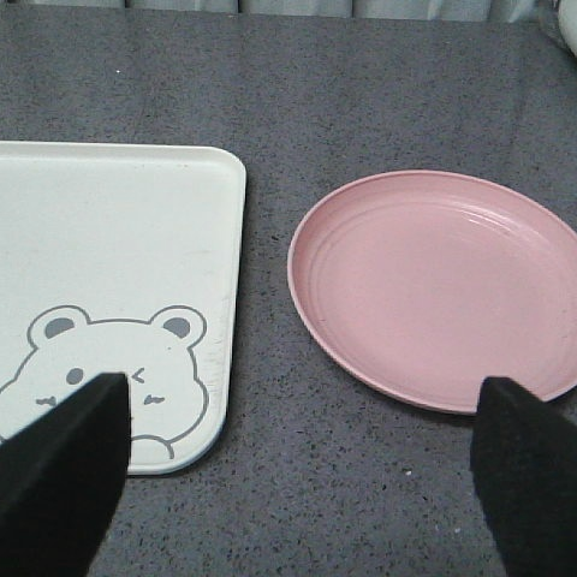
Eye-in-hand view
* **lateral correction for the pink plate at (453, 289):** right
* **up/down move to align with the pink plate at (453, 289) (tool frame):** 3 inches down
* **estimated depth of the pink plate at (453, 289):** 15 inches
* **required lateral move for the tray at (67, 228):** left
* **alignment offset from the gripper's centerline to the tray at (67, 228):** 6 inches left, 2 inches down
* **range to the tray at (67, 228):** 16 inches
